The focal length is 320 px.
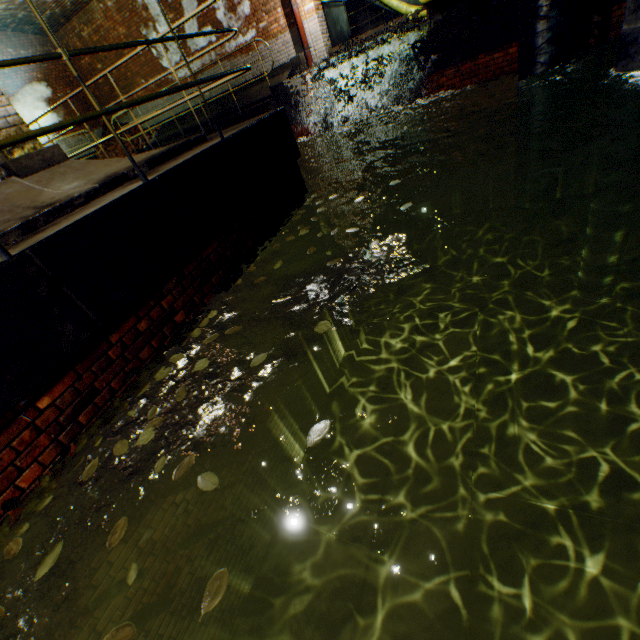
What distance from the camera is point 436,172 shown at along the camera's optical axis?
28.9 ft

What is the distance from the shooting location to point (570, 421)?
5.22 m

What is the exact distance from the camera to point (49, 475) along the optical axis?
7.16ft

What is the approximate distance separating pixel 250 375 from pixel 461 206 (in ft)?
26.8

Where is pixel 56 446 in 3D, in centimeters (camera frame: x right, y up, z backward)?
(-184, -88, -223)

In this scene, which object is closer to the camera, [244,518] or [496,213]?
[244,518]

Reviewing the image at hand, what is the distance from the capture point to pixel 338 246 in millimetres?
11070

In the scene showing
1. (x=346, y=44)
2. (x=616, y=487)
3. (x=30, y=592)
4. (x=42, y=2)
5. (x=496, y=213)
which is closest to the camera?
(x=30, y=592)

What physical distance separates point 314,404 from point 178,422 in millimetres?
2708

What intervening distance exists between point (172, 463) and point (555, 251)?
358 inches

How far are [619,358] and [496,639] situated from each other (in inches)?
194

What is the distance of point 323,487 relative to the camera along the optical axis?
16.1 ft

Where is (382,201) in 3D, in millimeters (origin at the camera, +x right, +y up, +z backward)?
(1973, 3741, -10102)

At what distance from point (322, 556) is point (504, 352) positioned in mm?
4948

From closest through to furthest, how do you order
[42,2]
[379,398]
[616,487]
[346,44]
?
[616,487], [379,398], [346,44], [42,2]

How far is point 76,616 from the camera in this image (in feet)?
7.64

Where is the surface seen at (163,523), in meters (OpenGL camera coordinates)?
(-1.44, -1.87, -2.95)

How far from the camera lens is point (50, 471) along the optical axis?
2.20 meters

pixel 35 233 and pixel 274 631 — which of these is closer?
pixel 35 233

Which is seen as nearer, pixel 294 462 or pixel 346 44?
pixel 294 462

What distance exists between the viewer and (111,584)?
2.54 m

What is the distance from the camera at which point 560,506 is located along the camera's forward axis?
431 centimetres

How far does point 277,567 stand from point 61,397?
138 inches
